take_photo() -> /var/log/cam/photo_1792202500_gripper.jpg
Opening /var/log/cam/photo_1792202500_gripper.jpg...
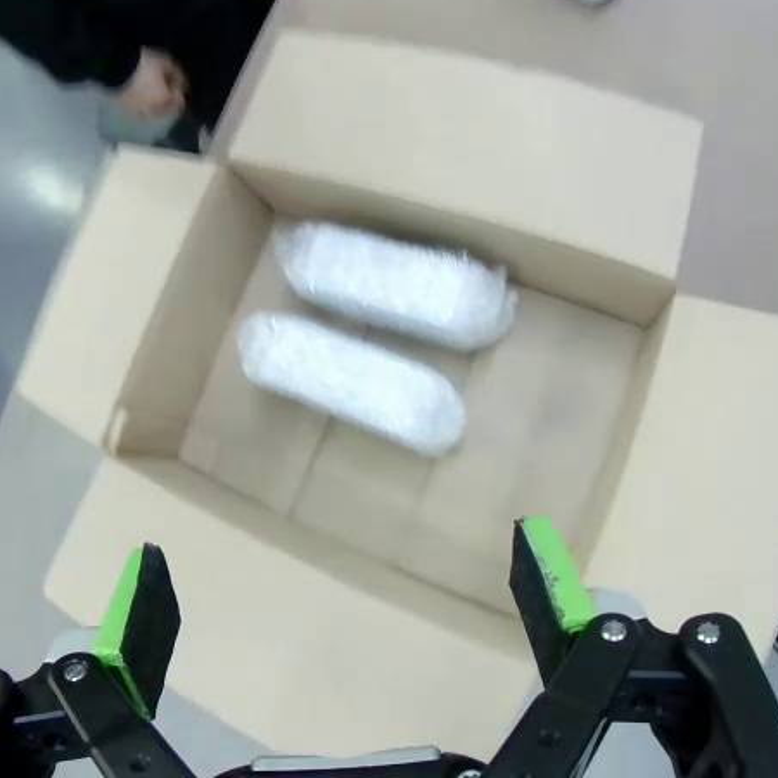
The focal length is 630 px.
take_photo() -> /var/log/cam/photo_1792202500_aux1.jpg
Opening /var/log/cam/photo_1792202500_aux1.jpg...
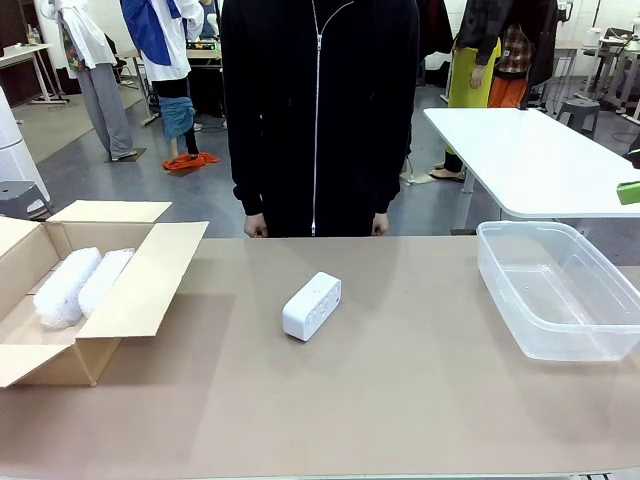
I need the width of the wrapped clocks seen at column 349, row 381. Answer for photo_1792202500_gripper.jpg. about 5.9cm
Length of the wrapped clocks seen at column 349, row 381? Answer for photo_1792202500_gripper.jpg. about 18.3cm
